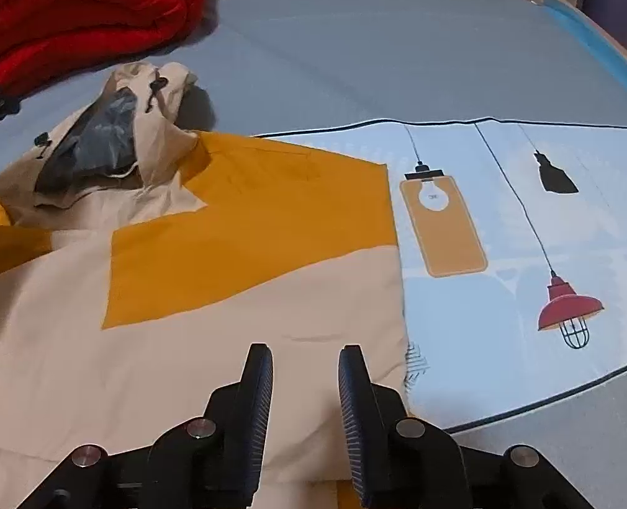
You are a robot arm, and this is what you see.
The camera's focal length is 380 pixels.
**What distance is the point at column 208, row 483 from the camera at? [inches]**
roughly 2.6 inches

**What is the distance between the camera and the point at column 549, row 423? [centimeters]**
roughly 23.8 centimeters

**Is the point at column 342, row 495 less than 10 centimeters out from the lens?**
no

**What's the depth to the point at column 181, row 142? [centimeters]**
roughly 33.3 centimeters

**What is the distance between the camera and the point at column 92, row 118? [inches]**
roughly 13.5 inches

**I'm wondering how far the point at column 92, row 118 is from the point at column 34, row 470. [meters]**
roughly 0.350 meters

